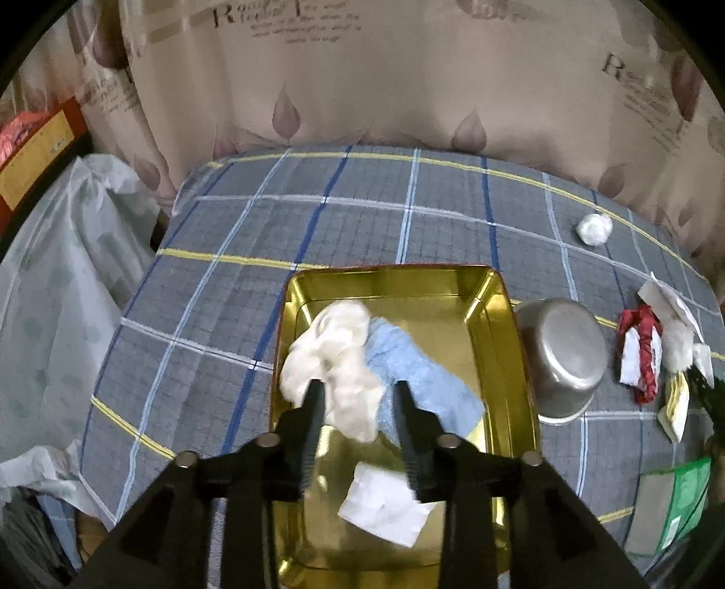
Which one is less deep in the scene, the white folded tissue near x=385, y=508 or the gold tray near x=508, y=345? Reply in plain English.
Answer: Out of the white folded tissue near x=385, y=508 and the gold tray near x=508, y=345, closest to the camera is the white folded tissue.
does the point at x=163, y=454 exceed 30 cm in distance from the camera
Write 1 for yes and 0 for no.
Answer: 0
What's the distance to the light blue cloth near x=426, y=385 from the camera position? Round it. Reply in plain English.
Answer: In camera coordinates, the light blue cloth near x=426, y=385 has a depth of 18 cm.
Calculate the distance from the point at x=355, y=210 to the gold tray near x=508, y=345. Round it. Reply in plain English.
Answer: The distance of the point at x=355, y=210 from the gold tray near x=508, y=345 is about 22 cm.
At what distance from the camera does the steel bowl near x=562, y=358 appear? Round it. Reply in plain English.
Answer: Looking through the camera, the steel bowl near x=562, y=358 is about 17 cm away.
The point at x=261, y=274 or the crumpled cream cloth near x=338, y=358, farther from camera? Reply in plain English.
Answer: When the point at x=261, y=274 and the crumpled cream cloth near x=338, y=358 are compared by camera distance, the farther is the point at x=261, y=274.
